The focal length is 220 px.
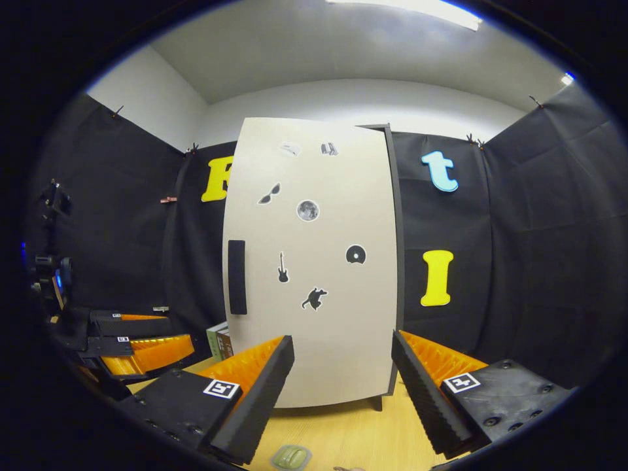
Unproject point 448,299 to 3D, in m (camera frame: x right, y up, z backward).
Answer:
(0.607, -0.335, -0.773)

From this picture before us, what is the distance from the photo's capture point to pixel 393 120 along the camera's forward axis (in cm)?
100.6

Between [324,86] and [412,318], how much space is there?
1742 mm

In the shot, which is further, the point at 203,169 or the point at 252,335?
the point at 203,169

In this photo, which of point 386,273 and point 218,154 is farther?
point 218,154

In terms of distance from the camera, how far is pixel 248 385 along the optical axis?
79 millimetres

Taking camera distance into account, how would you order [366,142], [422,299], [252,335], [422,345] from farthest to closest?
[422,299] > [366,142] > [252,335] > [422,345]

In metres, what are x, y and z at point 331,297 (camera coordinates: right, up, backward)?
(0.032, -0.129, -0.370)

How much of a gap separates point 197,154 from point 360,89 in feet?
3.805

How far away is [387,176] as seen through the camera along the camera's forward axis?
42.4cm

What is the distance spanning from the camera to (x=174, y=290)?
2.840ft

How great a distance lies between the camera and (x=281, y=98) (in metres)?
1.200

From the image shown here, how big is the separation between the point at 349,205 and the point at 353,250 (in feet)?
0.325

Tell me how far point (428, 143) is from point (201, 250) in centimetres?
132.6

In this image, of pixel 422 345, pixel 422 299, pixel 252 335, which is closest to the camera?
pixel 422 345

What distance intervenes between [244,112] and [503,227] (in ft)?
5.853

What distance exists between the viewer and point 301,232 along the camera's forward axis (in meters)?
0.377

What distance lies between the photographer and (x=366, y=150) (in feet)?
1.408

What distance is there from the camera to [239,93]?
4.207 feet

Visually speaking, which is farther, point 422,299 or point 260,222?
point 422,299

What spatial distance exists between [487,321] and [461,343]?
18.4cm

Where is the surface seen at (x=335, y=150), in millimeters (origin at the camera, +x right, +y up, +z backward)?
(43, 209, -416)

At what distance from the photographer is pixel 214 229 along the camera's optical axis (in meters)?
0.950
